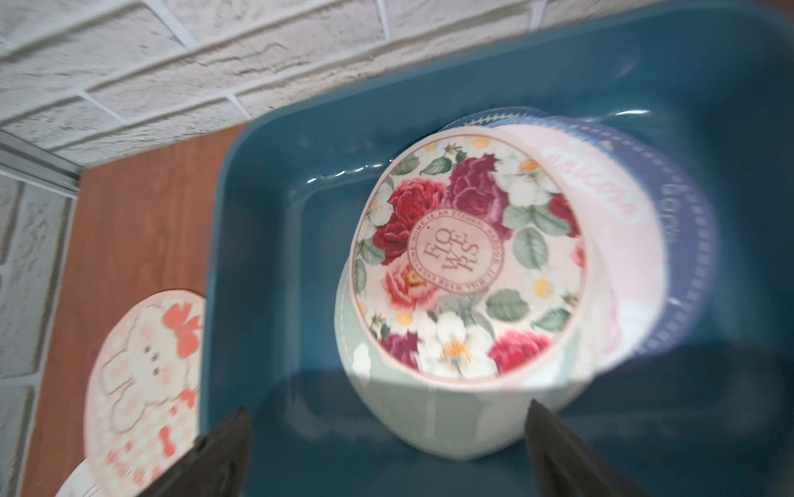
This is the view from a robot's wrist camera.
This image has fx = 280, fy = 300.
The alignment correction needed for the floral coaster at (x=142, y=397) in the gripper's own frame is 23.9 cm left and 14.6 cm down.
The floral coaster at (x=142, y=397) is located 30.4 cm from the end effector's fingertips.
